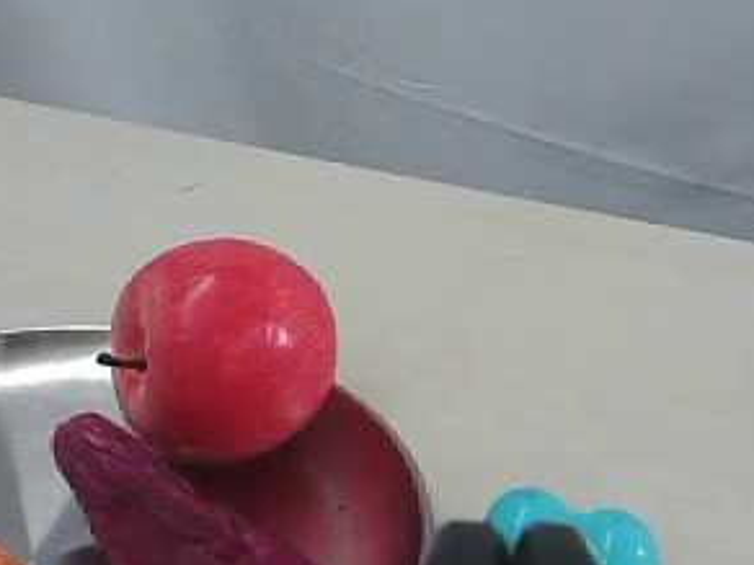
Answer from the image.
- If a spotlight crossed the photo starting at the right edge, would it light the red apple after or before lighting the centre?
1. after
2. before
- 1
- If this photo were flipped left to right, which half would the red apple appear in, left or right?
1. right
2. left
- 1
